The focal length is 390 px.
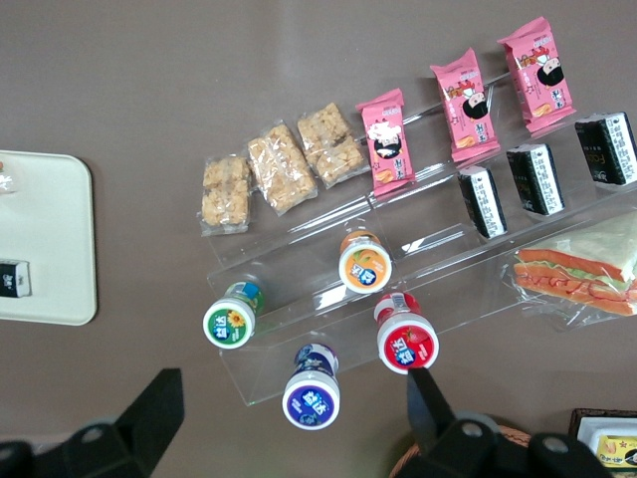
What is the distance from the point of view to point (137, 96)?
54.6 centimetres

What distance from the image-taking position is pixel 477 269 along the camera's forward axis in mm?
567

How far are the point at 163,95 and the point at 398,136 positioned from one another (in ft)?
1.109

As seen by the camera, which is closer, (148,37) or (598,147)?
(598,147)

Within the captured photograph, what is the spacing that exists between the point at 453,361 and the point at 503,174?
294mm

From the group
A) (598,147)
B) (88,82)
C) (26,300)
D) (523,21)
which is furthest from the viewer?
(26,300)

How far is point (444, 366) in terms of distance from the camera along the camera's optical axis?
23.63 inches

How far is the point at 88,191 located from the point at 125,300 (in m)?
0.176

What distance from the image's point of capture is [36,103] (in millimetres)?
555

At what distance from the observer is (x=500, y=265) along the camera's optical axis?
1.850 feet

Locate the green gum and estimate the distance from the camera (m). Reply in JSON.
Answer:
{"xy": [232, 321], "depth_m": 0.420}

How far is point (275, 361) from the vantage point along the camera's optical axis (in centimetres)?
61.2

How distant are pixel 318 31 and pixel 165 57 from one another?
0.217 m

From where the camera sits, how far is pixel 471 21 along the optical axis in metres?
0.507

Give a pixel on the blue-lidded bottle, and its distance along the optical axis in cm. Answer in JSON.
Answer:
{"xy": [311, 395], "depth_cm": 36.4}

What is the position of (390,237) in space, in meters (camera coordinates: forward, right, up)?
(0.565, 0.100, 0.003)

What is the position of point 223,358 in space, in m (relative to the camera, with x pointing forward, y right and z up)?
(0.611, -0.159, -0.189)

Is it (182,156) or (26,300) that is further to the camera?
(26,300)

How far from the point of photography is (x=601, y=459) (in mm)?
603
